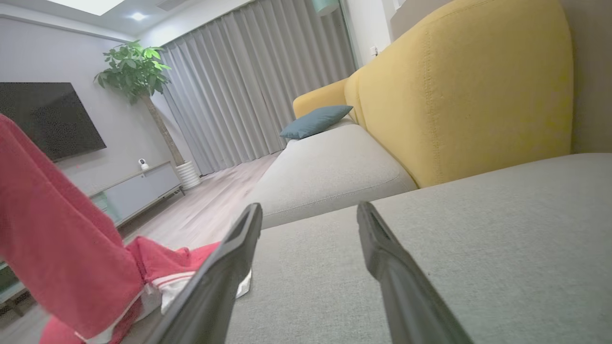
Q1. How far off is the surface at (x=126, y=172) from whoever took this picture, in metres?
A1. 2.754

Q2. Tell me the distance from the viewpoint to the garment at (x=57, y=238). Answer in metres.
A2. 0.251

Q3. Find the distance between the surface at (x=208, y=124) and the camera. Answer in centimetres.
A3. 384.2

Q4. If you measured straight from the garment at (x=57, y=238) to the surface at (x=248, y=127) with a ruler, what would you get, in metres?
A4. 3.767

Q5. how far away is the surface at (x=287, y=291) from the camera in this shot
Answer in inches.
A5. 11.1

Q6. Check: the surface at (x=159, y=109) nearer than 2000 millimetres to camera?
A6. no

